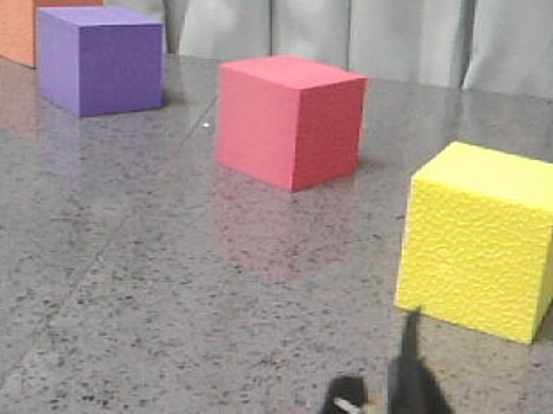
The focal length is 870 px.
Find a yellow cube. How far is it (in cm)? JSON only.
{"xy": [489, 221], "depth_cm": 34.5}
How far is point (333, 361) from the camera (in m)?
0.328
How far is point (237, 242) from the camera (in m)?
0.417
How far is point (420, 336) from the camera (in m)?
0.352
